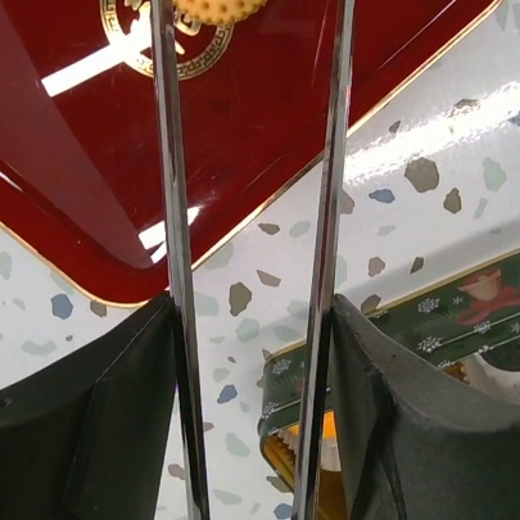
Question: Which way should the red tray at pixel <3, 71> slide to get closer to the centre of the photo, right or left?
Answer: right

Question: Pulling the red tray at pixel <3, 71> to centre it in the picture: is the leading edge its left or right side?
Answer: right

